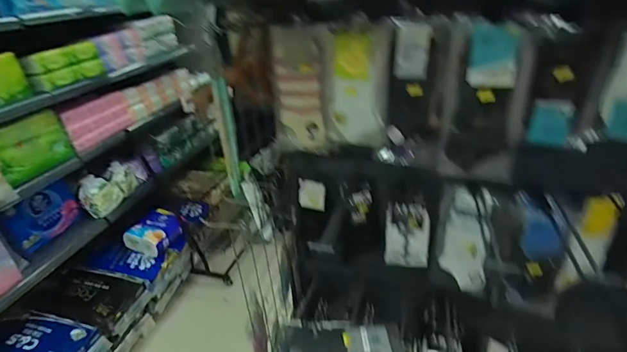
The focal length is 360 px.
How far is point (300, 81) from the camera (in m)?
0.68
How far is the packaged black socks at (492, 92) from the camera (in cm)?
59.0
